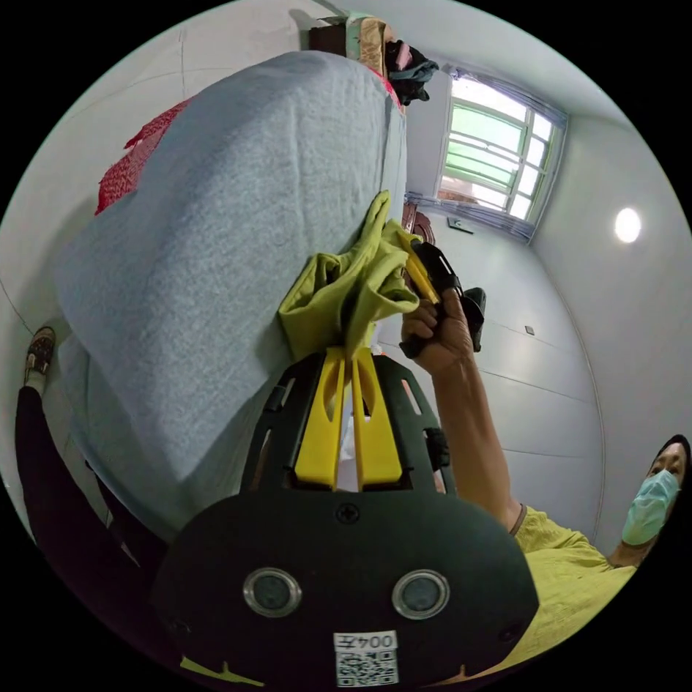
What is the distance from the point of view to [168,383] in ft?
0.235

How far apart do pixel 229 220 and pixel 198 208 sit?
0.064 ft

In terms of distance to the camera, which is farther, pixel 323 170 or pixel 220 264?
pixel 323 170

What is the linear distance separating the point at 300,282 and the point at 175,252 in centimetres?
11.1

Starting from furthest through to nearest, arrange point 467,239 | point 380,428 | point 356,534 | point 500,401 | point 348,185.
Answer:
point 467,239, point 500,401, point 348,185, point 380,428, point 356,534

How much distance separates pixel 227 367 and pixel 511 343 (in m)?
2.654

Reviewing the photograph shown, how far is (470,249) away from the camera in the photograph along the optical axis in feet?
9.402

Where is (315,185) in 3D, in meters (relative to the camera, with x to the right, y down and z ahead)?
(-0.026, -0.136, 0.145)

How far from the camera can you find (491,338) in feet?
6.372

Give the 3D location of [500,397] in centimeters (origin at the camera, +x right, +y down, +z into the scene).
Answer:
(146.6, 47.3, 160.0)

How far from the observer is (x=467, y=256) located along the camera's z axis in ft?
8.993

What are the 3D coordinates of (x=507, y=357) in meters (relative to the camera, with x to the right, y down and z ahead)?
(1.733, 0.109, 1.814)

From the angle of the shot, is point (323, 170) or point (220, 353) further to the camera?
point (323, 170)

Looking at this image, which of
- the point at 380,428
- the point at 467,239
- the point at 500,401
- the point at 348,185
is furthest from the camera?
the point at 467,239

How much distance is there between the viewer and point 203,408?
9.5cm

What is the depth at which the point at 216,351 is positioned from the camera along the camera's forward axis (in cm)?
10.0

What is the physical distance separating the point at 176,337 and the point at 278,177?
0.359ft

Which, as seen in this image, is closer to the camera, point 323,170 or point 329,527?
point 329,527

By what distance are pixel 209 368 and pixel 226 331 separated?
2.2 centimetres

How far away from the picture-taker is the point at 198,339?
0.085 meters

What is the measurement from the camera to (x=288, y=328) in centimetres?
15.5

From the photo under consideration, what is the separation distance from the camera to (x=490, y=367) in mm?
1767

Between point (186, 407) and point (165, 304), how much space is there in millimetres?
52
